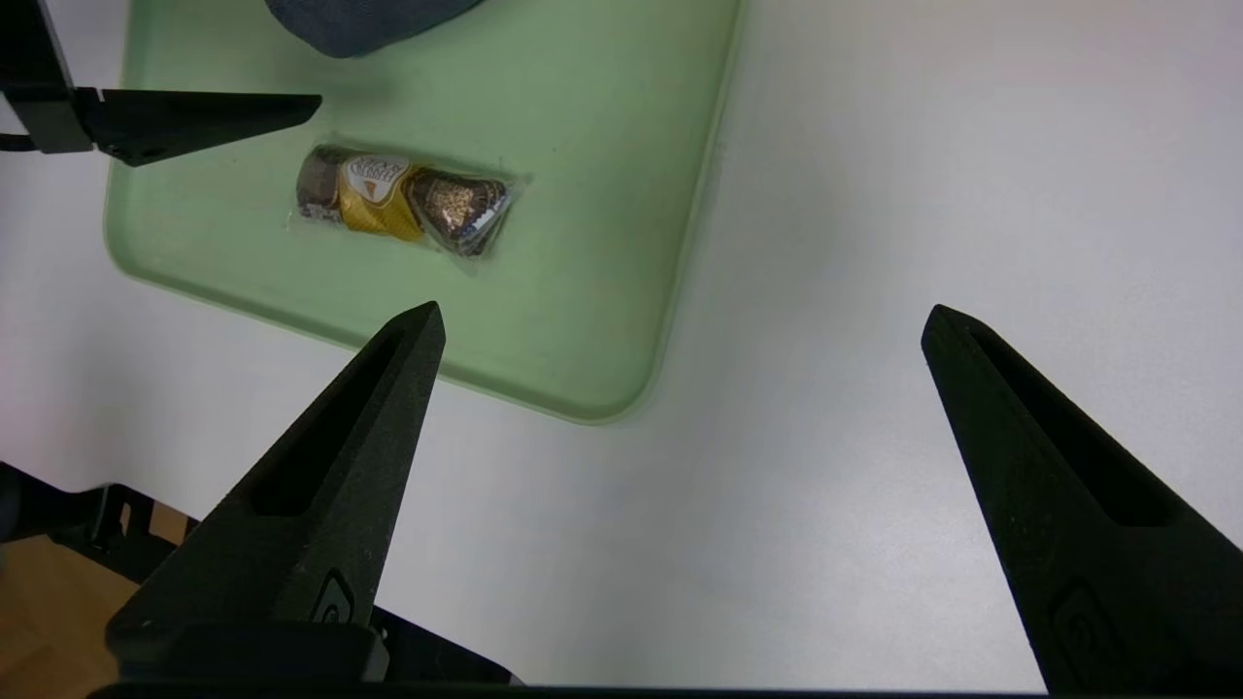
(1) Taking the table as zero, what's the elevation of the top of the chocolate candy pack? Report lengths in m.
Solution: Its top is 0.04 metres up.
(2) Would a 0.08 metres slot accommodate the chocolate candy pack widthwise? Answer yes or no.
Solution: yes
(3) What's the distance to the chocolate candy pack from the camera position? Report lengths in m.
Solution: I'd estimate 0.30 metres.
